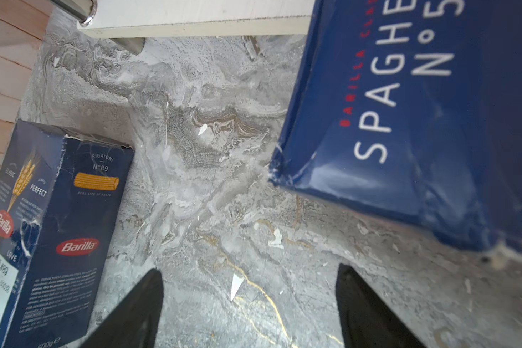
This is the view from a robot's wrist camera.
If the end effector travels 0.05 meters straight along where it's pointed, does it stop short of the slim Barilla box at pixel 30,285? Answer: yes
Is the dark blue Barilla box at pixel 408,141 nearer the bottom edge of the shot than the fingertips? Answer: No.
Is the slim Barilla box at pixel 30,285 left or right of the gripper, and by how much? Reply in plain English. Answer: The arm's lateral step to align the jaws with the slim Barilla box at pixel 30,285 is 0.192 meters to the left.
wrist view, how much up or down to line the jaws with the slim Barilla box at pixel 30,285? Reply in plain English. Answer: Seen from the wrist camera, the slim Barilla box at pixel 30,285 sits off the gripper axis vertically, at 0.108 meters down.
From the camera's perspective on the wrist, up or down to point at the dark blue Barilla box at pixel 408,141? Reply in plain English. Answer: The gripper, to aim squarely at the dark blue Barilla box at pixel 408,141, must move in the image up.
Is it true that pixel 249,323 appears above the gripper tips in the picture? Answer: No.
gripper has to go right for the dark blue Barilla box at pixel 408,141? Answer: yes
